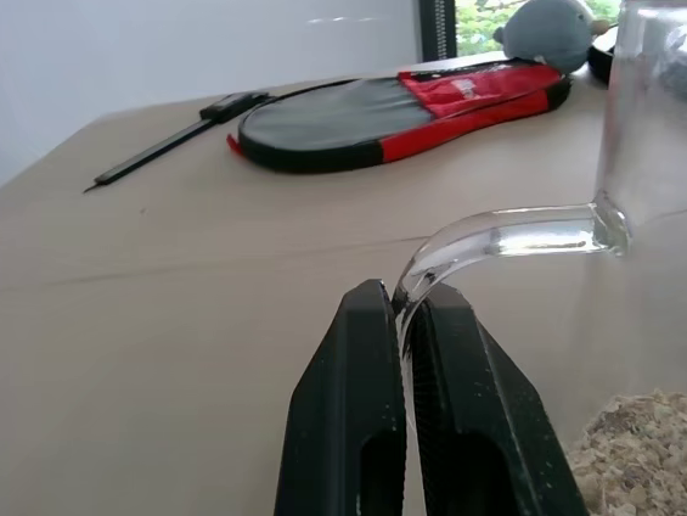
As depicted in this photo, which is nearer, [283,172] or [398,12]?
[283,172]

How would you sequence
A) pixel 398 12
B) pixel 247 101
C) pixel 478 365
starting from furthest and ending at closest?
1. pixel 398 12
2. pixel 247 101
3. pixel 478 365

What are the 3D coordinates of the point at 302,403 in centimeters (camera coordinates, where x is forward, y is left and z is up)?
(6.5, 0.5, -2.0)

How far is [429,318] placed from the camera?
0.254ft

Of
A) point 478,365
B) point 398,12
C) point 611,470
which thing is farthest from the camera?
point 398,12

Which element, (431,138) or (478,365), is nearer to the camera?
(478,365)

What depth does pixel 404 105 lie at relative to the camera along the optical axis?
42.7 cm

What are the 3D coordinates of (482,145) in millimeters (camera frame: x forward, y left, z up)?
(369, -108, 87)

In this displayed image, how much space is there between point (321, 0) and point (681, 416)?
86.5cm

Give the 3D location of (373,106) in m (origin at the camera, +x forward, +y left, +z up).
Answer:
(0.436, -0.029, 0.138)

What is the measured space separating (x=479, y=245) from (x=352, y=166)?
0.285m

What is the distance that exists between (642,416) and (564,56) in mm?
406

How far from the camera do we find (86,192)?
43.0 centimetres

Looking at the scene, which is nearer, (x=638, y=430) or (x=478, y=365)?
(x=478, y=365)

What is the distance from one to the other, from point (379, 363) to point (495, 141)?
34.2 cm

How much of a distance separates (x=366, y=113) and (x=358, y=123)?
2.6cm

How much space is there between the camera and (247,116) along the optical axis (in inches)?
18.44

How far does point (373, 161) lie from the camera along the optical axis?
0.368 m

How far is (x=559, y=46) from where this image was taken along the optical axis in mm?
444

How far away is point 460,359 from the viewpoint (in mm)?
68

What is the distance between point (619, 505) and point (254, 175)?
1.123ft

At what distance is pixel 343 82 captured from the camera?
0.519 metres

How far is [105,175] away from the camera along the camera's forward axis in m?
0.441
